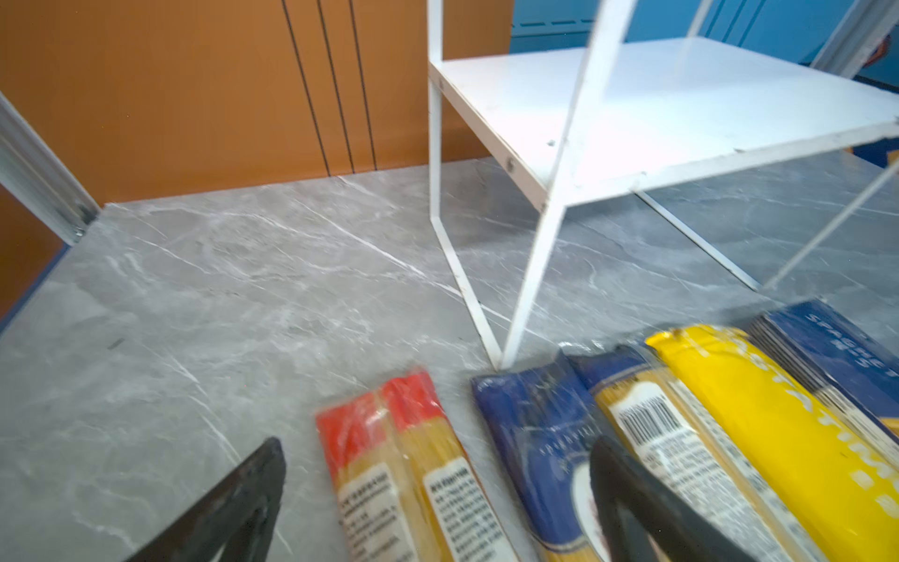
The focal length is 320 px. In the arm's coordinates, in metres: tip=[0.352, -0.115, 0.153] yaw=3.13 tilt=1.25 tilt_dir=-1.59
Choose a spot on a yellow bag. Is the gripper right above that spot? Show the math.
Yellow bag: at (719, 375)
Spot straight below the gripper: (432, 529)
Gap right in the image ~ 0.211 m
Gap up in the image ~ 0.082 m
Image right, in the arm's axes = (cos(yaw), sin(yaw)) = (cos(3.13), sin(3.13)) = (-1.000, 0.012)
Image up, in the arm's axes = (-sin(yaw), cos(yaw)) = (-0.012, -1.000)
Move = gap right * image right + gap up * image up = 0.211 * (-1.000, 0.012) + 0.082 * (-0.012, -1.000) = (-0.212, -0.079) m
Goal = tip + move = (0.352, -0.115) + (-0.212, -0.079) = (0.140, -0.194) m
Distance to move = sqrt((-0.212)**2 + (-0.079)**2) = 0.226 m
Lined up (within 0.02 m)? 0.226 >= 0.02, so no
